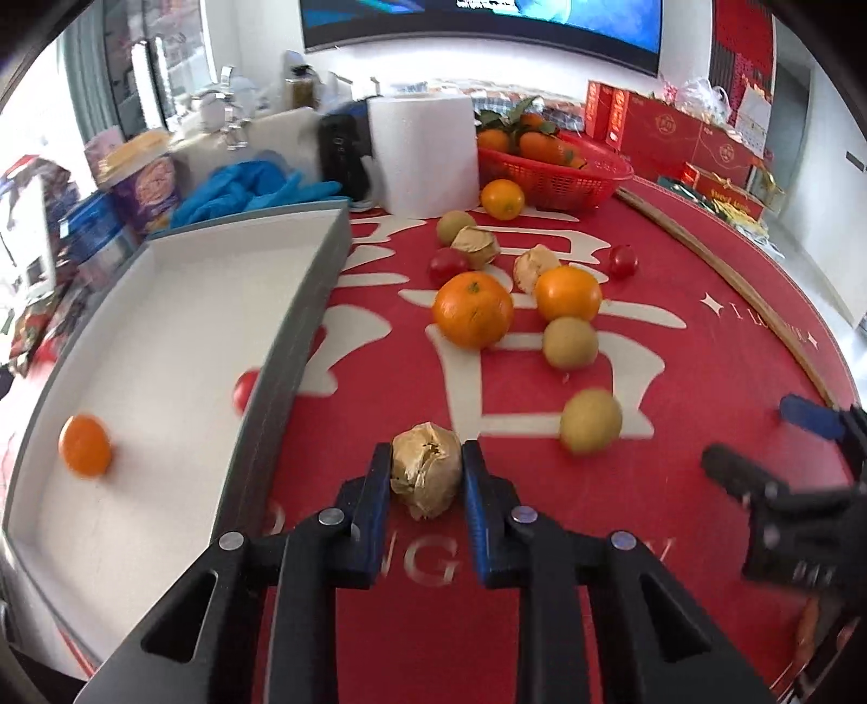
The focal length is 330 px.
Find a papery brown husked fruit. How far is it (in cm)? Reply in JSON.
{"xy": [426, 469], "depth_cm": 9.9}
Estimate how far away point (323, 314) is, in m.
0.174
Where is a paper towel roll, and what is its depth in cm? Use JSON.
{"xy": [426, 152], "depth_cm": 20.2}
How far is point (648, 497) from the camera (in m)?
0.111
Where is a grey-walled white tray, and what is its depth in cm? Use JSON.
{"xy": [304, 325], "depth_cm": 14.8}
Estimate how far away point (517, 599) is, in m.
0.094
